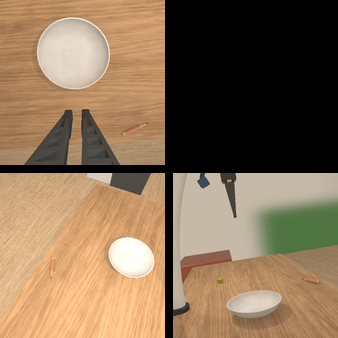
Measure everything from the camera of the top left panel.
the bowl at 73,53 observed depth (millimetres): 447
the marker at 133,129 to the bowl at 73,53 dist (millimetres): 339
front-most of the spot at pixel 103,45, the spot at pixel 140,122: spot at pixel 103,45
depth of the spot at pixel 141,37 (millimetres): 429
true distance the spot at pixel 2,1 to the spot at pixel 103,45 (millimetres): 280
